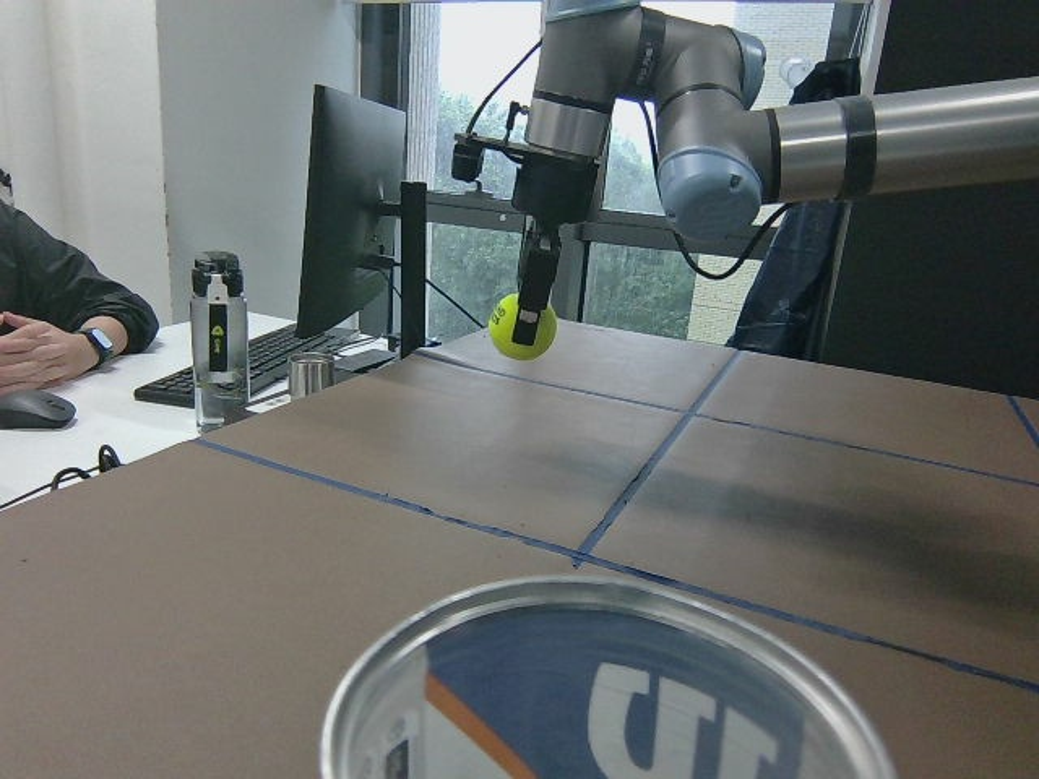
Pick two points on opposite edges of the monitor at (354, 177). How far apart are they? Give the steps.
Actual size ≈ 31.3 cm
Opposite edges: (344, 318), (361, 98)
Apparent size = √((361 - 344)² + (318 - 98)²) = 221 px
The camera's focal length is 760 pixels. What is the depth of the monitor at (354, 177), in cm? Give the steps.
Distance from the camera = focal length · actual size / apparent size = 760 · 31.3 / 221 = 107.6 cm
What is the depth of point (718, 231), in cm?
58.8
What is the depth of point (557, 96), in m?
0.627
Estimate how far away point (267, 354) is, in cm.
131.3
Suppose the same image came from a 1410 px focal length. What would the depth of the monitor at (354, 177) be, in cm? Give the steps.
Distance from the camera = focal length · actual size / apparent size = 1410 · 31.3 / 221 = 199.7 cm
